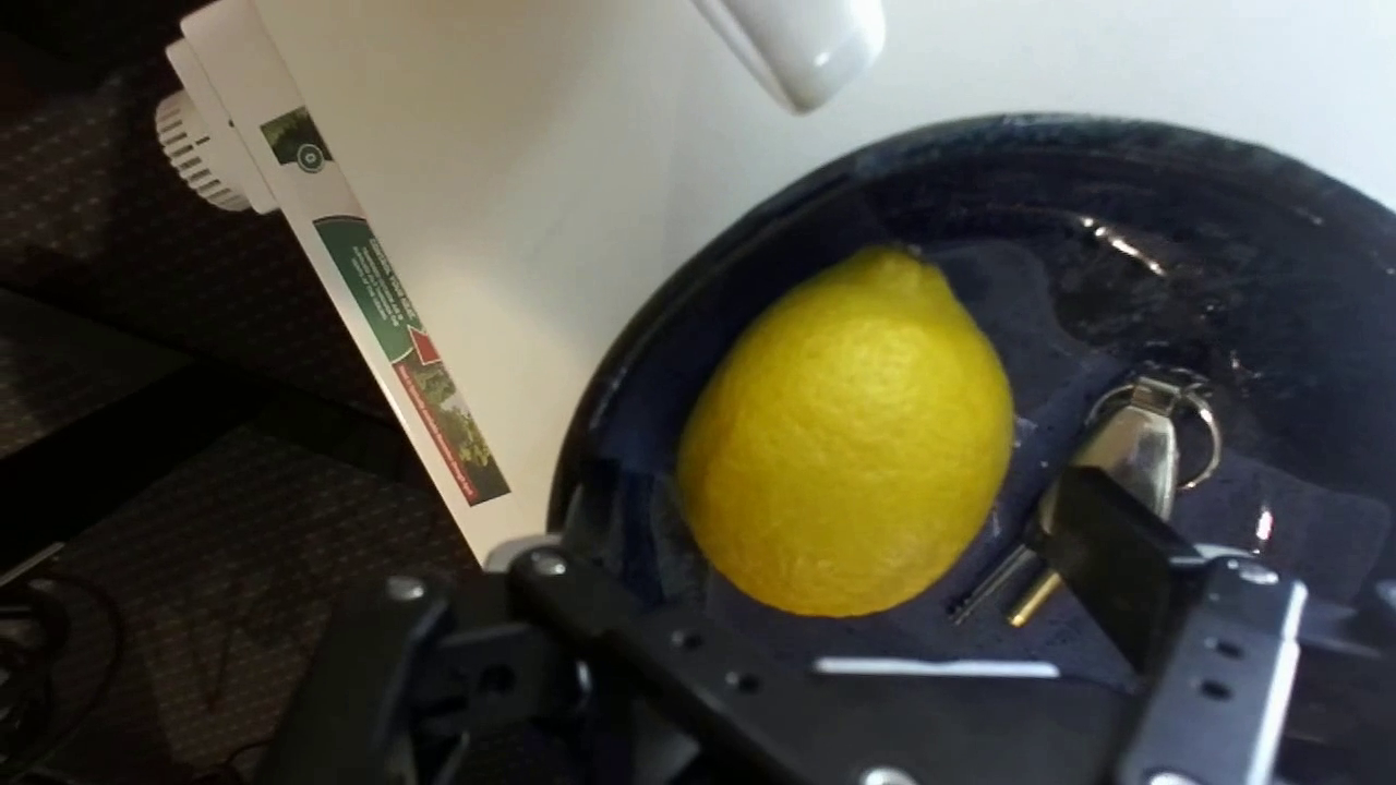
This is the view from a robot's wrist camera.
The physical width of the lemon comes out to 66 millimeters.
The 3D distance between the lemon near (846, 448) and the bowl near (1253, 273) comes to 90 millimeters.
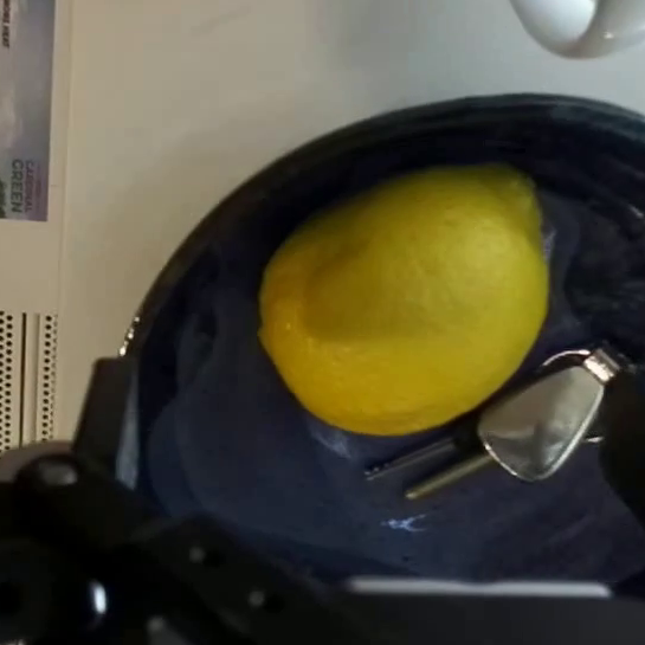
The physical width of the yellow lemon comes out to 68 millimeters.
